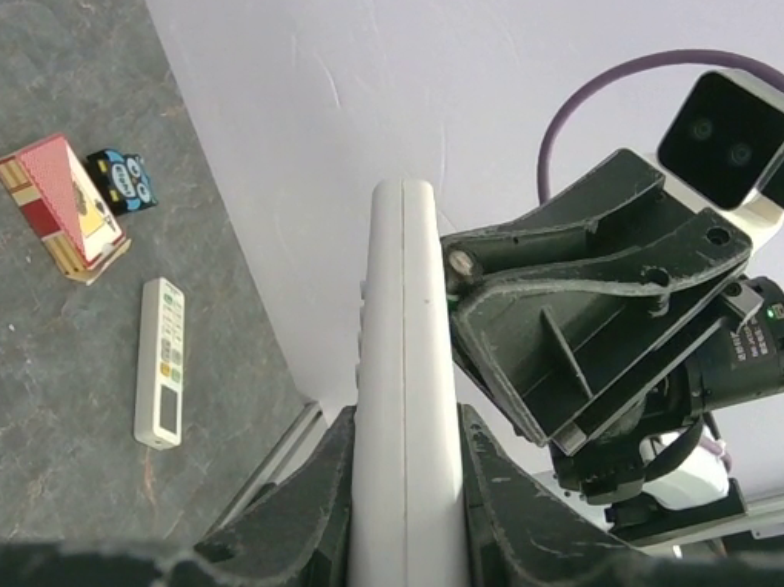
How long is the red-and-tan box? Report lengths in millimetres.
96 millimeters.
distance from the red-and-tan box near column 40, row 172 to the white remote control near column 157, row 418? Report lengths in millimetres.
197 millimeters.
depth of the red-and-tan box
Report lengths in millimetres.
464 millimeters.
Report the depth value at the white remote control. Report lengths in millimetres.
516 millimeters.
